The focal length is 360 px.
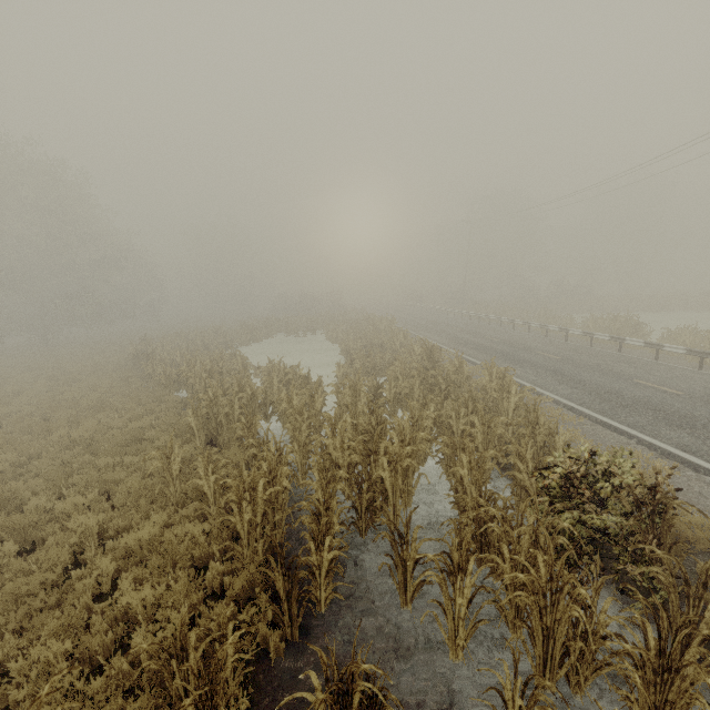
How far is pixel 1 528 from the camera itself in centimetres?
735

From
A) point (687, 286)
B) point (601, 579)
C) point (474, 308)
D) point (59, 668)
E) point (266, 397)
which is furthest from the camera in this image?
point (687, 286)

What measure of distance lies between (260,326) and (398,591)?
102 feet

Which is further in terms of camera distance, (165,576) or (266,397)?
(266,397)

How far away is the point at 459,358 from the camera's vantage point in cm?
1234

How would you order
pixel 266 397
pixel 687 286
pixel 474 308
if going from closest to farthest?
1. pixel 266 397
2. pixel 474 308
3. pixel 687 286

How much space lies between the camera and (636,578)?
17.6 feet

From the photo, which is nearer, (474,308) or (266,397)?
(266,397)

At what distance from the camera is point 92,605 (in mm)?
5344

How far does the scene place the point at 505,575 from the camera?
154 inches

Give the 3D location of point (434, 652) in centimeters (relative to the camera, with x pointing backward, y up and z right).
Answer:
(-468, -393, 105)

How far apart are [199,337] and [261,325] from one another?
9771mm

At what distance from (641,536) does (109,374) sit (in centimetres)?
2355

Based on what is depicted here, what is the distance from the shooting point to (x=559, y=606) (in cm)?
393

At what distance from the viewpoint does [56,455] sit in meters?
10.4

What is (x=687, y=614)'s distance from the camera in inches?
155

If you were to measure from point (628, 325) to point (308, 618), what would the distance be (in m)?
24.3

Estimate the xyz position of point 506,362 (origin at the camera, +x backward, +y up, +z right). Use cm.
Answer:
(-1766, -36, 753)

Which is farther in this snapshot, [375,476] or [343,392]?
[343,392]

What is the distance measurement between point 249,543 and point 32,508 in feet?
16.9
